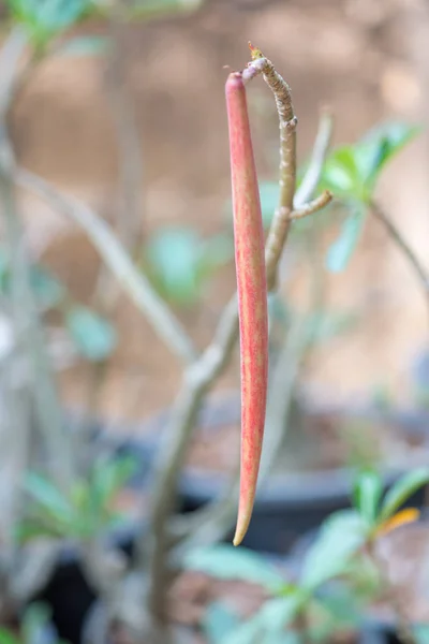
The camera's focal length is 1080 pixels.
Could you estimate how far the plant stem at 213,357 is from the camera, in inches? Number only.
18.7
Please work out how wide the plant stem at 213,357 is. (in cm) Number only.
1.1
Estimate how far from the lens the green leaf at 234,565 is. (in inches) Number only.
20.1
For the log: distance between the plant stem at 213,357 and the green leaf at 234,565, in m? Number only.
0.106
